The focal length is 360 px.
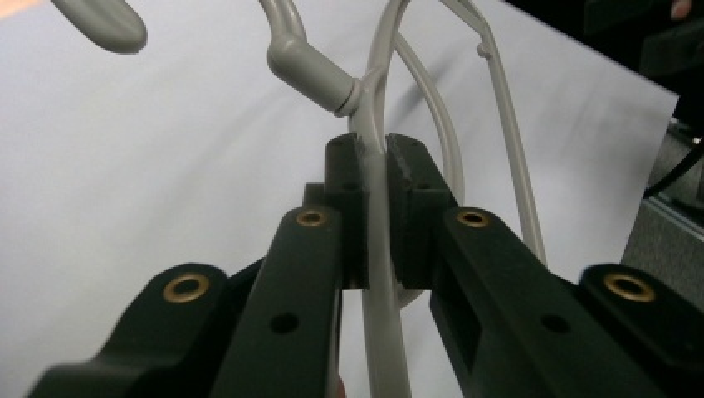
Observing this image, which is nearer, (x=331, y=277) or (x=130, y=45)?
(x=331, y=277)

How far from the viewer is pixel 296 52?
93mm

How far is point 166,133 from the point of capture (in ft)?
0.875

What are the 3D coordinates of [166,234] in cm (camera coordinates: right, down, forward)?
(-11.9, 2.3, 23.1)

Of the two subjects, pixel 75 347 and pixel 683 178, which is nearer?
pixel 75 347

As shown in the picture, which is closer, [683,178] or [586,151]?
[586,151]

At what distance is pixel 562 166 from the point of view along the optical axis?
31.3 cm

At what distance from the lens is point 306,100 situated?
30.3cm

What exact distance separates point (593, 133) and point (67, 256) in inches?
16.89

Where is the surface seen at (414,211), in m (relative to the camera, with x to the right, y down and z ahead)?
(0.014, 0.003, 0.083)

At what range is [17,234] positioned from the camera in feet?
0.711

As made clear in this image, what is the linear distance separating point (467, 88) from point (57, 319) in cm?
35.3

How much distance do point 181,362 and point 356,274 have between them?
0.045m

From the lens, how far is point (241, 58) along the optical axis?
0.313 metres

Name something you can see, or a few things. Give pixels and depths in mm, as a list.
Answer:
- hook joint (311, 70): 94 mm
- grey rod (374, 249): 91 mm

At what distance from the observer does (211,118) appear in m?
0.279

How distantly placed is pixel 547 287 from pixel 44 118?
1.081 ft

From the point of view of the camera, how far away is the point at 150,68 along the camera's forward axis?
0.293 m
